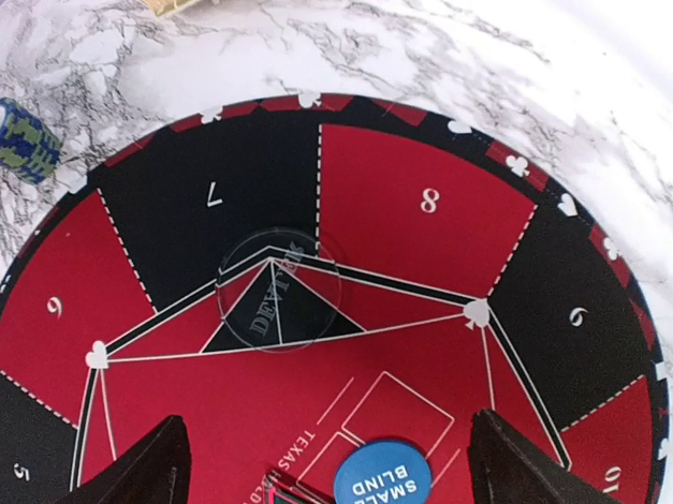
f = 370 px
Estimate the camera's range to the round red-and-black mat near (422, 199). I need it in cm. Leave out the unit.
19.5
How far is point (612, 93) from where the picture was taken in cm? Leave out the unit.
22.9
How far apart, point to point, are the round red-and-black mat near (422, 199) and point (342, 87) in cm? Leave out the unit.
8.7
From where this photo was taken, how far away is point (238, 300) in cm? Leave out the unit.
17.7
